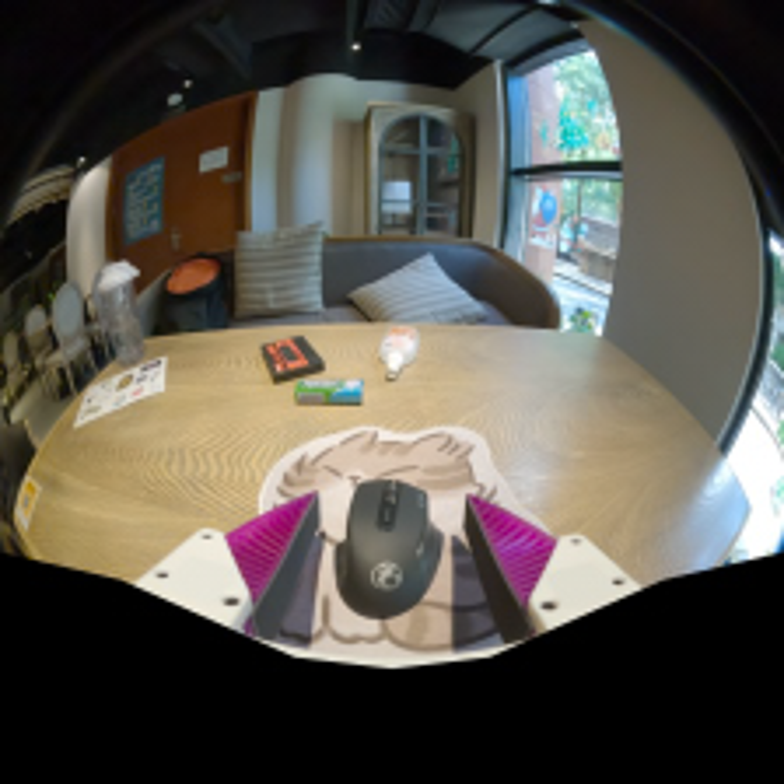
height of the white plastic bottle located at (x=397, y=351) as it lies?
around 2.4 cm
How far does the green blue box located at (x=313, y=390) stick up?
around 2.2 cm
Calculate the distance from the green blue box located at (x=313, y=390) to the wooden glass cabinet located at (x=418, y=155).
around 227.6 cm
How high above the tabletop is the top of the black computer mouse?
around 3.7 cm
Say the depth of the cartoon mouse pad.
around 16.5 cm
